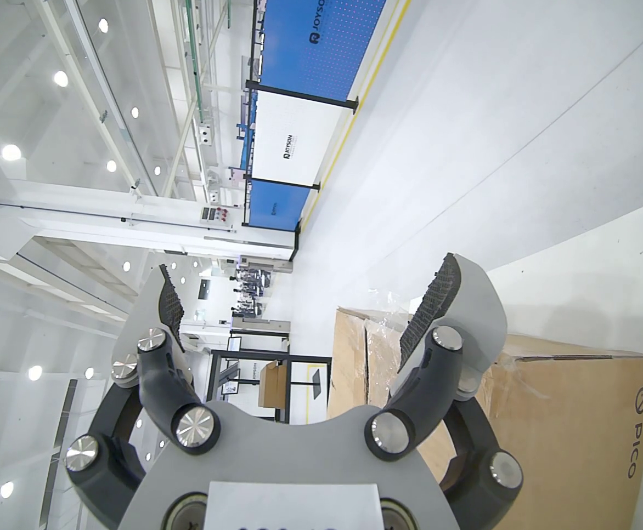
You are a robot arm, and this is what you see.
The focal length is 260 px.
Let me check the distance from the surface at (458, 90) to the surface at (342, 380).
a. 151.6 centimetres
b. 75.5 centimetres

a

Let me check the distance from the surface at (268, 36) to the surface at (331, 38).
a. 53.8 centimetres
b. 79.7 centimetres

a

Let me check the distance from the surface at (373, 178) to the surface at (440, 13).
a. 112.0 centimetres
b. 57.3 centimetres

a

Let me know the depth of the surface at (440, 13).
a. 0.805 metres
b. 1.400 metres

b

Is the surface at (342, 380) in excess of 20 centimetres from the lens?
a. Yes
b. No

a

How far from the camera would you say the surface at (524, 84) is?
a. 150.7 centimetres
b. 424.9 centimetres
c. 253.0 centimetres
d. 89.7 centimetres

d

